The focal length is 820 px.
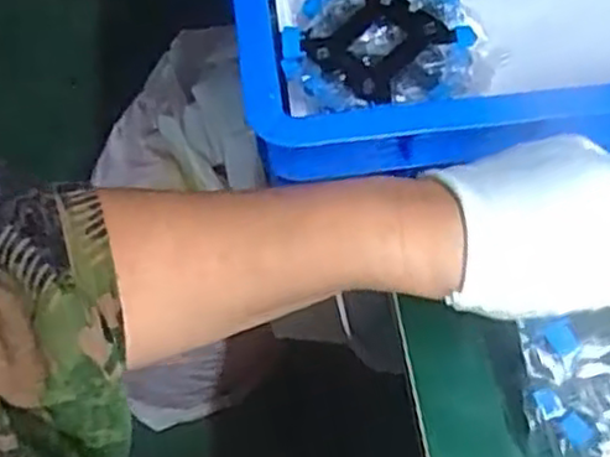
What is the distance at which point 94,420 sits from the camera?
0.366m

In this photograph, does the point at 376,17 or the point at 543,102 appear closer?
the point at 543,102

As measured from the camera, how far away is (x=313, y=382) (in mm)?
1175

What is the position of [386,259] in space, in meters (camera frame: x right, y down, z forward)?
(0.036, 0.013, 0.354)

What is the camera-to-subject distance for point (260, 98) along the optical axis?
429 millimetres

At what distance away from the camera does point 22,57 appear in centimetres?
218.3

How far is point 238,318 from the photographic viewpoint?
1.289 feet

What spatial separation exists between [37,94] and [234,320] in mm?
2015

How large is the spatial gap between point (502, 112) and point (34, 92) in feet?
6.611

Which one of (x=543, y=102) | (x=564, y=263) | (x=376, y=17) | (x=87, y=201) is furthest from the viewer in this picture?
(x=376, y=17)

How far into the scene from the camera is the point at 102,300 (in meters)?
0.374

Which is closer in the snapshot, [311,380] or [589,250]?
[589,250]

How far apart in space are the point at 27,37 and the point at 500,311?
2.037 m

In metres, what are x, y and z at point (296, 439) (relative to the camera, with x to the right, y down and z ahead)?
(-0.010, 0.297, 1.195)

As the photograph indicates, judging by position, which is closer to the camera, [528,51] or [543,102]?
[543,102]

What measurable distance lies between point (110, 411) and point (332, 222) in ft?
0.414

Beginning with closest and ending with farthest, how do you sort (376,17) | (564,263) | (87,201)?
1. (564,263)
2. (87,201)
3. (376,17)

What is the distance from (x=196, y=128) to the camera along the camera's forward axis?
85.0 centimetres

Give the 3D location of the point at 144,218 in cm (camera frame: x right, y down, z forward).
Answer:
(-7.3, -0.5, 38.1)

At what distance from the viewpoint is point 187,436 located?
46.84 inches

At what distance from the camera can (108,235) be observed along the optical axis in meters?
0.380

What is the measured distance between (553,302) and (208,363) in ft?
2.627

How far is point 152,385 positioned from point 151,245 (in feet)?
2.593
